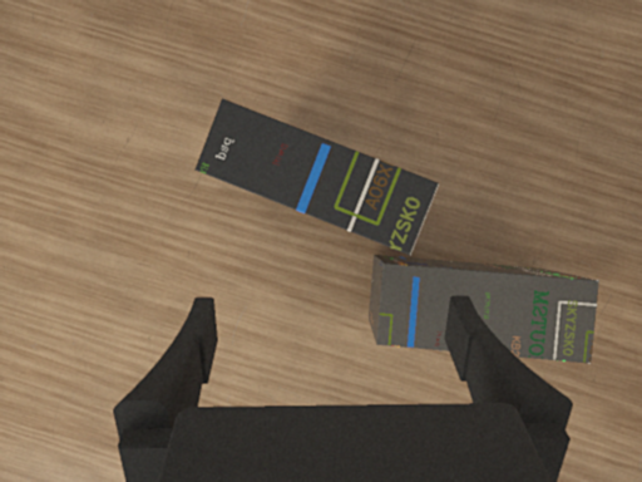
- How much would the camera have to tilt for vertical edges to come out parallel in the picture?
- 87°.
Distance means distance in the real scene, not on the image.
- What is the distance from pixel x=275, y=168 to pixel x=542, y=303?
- 8.5 inches.
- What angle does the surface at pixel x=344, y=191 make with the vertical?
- 90°.
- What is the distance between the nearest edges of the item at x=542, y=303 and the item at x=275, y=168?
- 0.4 inches.
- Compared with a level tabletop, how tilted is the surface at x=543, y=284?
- 1°.
